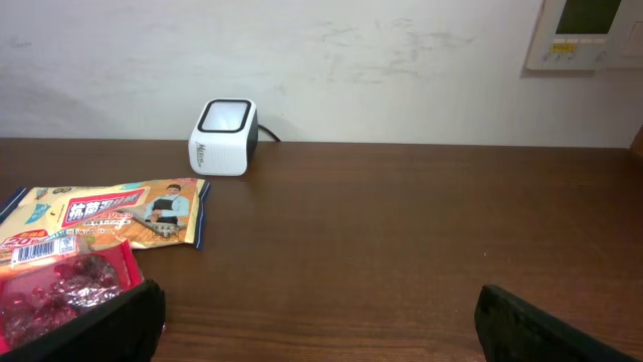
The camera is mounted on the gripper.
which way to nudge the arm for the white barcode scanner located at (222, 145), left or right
left
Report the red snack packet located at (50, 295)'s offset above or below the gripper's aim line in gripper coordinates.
0.116m down
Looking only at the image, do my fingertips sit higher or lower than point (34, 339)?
higher
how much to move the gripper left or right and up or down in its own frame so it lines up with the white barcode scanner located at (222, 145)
0.146m to the left, then 0.083m down
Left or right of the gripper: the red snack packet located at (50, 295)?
left
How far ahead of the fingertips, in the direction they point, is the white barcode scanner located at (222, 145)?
roughly 0.391m
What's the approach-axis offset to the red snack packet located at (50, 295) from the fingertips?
roughly 0.119m
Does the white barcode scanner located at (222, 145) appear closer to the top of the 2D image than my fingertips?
yes
